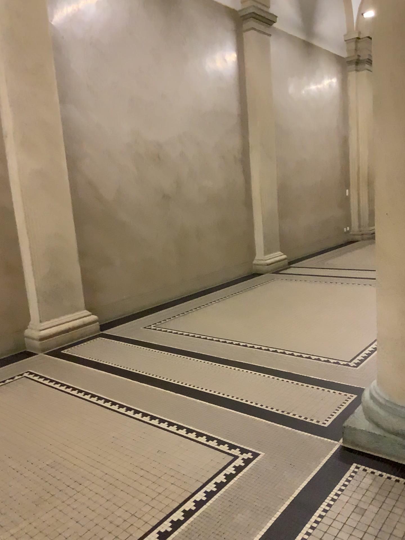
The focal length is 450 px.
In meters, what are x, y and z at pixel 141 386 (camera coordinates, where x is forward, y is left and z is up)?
(3.47, 0.47, -0.94)

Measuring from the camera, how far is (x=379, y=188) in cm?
226

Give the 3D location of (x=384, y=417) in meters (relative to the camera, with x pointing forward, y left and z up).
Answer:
(2.38, -0.97, -0.81)

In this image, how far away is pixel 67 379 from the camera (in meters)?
3.70

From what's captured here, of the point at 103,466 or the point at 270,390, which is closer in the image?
the point at 103,466

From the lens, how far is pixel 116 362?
4.00m

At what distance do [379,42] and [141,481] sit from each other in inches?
97.1

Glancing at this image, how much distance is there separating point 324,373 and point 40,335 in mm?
2738

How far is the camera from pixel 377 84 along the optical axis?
2191 millimetres

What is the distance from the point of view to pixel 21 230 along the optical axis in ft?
14.4

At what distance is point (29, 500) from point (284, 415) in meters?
1.52

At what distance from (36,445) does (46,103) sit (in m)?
3.23

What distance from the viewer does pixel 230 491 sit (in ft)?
7.02

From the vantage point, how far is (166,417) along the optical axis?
115 inches

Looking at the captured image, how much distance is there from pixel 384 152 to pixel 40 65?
3.58 m

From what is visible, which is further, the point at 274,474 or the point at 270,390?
the point at 270,390

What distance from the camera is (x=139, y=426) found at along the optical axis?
2838 millimetres

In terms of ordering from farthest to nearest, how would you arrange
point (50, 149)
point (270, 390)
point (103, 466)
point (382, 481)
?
point (50, 149) > point (270, 390) > point (103, 466) > point (382, 481)

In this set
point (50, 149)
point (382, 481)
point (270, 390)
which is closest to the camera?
point (382, 481)

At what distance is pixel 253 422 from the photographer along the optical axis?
2.79 metres

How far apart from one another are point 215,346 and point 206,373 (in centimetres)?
64

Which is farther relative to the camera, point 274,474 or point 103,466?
point 103,466

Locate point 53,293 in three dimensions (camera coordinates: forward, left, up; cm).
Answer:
(462, 153, -30)
